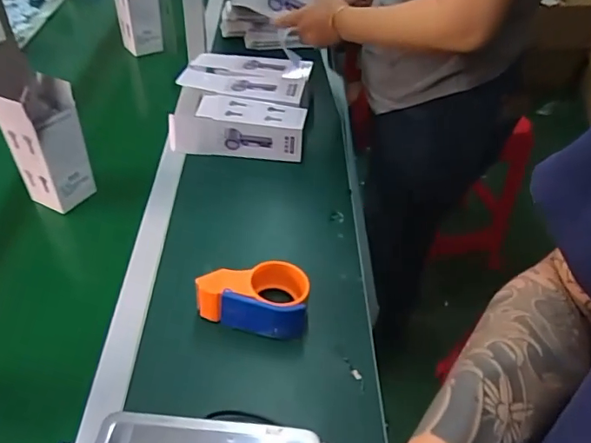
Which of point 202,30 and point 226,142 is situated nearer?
point 226,142

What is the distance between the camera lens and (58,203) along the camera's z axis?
758 millimetres

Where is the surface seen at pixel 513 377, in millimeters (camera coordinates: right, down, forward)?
(129, 92, 295)

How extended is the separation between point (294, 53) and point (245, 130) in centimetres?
21.5

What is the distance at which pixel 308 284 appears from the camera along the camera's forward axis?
0.643 meters

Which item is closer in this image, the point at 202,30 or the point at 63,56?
the point at 202,30

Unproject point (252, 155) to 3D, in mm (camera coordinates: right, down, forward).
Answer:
(-77, -118, 886)

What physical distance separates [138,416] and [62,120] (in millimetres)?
446

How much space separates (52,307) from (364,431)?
68.4 centimetres

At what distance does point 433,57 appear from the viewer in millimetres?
769

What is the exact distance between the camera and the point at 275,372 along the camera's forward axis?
0.643 metres

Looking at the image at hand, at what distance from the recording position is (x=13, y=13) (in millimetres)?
1222

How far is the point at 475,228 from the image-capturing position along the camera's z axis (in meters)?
1.506

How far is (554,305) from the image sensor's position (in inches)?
12.94

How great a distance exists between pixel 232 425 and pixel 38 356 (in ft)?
2.296

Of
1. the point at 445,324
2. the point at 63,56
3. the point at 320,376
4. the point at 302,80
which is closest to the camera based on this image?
the point at 320,376

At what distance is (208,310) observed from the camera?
634 mm

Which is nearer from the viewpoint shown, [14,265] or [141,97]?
[14,265]

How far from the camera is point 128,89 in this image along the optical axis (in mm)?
1201

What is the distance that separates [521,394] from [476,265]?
4.348 ft

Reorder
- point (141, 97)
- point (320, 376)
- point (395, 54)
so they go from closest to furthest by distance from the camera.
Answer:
point (320, 376)
point (395, 54)
point (141, 97)

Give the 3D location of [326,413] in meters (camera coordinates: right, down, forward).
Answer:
(0.038, 0.234, 0.605)

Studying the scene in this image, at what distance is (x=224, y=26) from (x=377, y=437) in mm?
980
